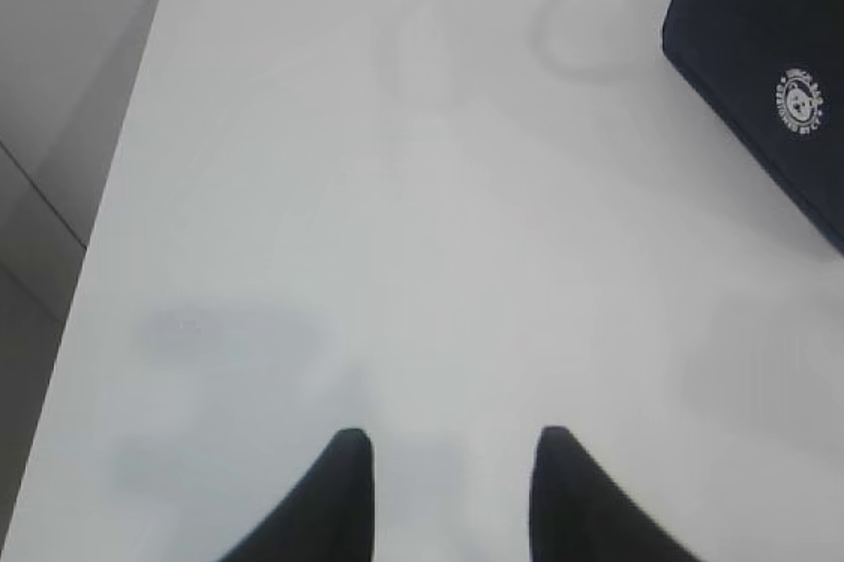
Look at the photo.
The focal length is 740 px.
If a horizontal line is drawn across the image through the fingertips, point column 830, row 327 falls above it.
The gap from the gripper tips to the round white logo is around 36cm.
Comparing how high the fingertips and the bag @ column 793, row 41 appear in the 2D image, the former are lower.
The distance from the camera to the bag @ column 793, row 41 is 38cm.
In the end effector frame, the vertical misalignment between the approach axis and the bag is 5cm up.
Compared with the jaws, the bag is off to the right.
